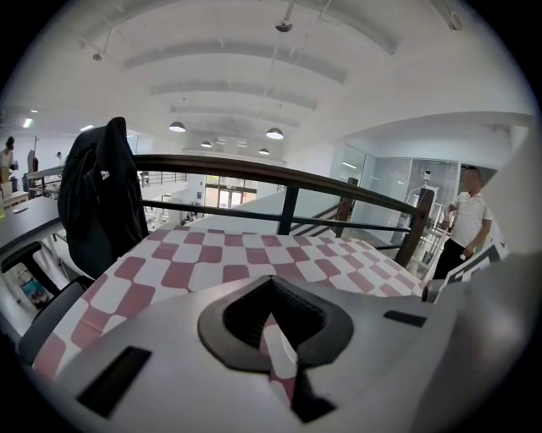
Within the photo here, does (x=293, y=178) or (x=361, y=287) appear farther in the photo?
(x=293, y=178)

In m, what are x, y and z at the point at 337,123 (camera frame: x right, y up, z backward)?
(1.551, 2.104, -2.334)

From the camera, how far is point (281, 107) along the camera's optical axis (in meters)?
3.393

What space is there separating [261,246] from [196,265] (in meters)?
0.212

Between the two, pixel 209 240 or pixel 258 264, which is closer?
pixel 258 264

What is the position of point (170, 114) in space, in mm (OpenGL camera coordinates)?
(-3672, 3757, -3286)

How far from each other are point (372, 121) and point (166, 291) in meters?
2.808

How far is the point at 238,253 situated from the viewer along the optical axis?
369 mm

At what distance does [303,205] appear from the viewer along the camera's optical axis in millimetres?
2139

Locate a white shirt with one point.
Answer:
(467,221)

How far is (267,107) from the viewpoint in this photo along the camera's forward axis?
3.483 meters

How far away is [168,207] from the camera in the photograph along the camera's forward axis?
0.513 metres

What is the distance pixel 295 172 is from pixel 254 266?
0.414m

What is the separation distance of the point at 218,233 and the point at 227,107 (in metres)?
5.102

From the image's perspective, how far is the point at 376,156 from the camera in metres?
2.929

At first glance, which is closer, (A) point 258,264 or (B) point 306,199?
(A) point 258,264

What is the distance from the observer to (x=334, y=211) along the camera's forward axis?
7.523 feet

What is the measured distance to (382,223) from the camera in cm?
280.0
